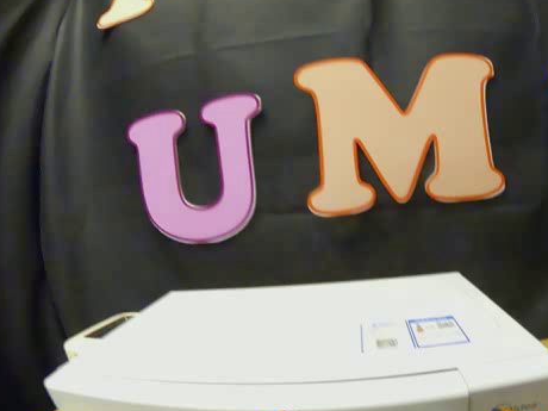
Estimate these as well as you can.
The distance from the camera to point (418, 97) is 634 millimeters.
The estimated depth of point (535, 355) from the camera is 198 millimeters.
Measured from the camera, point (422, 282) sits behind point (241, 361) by 142 millimeters.
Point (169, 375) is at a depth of 265 millimeters.
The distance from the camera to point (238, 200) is 749 millimeters.
